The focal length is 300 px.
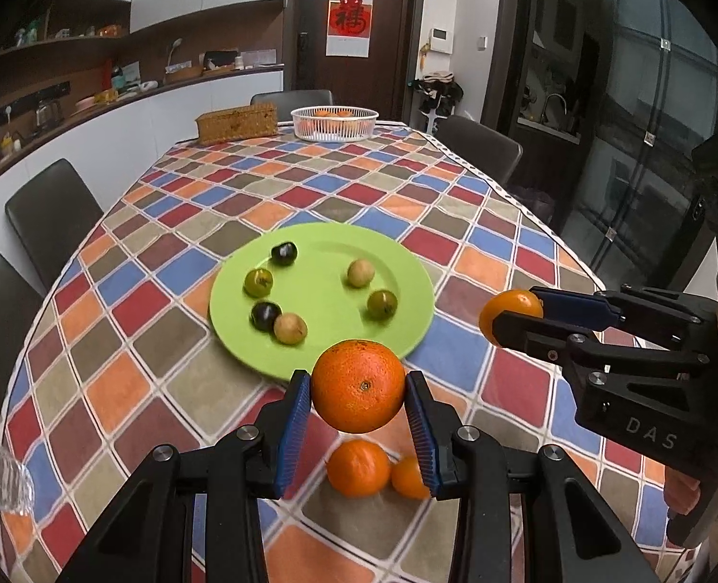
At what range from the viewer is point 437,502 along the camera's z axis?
15.9cm

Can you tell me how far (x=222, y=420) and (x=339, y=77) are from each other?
7.953 feet

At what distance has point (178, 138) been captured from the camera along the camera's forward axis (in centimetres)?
145.9

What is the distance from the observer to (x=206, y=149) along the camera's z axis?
2.324 feet

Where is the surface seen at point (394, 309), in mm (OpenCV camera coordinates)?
(33, 16, 265)

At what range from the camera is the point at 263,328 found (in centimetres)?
24.2

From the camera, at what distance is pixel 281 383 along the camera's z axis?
0.22 m

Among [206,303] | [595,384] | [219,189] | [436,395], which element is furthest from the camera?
[219,189]

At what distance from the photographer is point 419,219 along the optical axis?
430mm

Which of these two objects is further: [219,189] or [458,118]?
[458,118]

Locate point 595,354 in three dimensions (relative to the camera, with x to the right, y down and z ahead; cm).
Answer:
(8.8, 2.2, 8.1)

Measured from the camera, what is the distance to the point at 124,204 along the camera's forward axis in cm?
46.2

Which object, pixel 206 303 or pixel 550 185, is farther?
pixel 550 185

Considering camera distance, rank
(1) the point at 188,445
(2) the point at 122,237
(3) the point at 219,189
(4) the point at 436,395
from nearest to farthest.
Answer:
1. (1) the point at 188,445
2. (4) the point at 436,395
3. (2) the point at 122,237
4. (3) the point at 219,189

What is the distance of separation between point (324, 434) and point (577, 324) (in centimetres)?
18.2

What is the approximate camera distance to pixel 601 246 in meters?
1.02

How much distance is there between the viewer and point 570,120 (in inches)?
79.39

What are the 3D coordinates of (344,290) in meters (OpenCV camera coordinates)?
(-0.015, -0.001, 0.299)

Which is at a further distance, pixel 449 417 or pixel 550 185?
pixel 550 185

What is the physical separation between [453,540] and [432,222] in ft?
1.31

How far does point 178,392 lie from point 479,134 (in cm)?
85.7

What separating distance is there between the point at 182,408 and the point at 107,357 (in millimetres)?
120

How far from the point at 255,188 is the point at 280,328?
35.7 centimetres
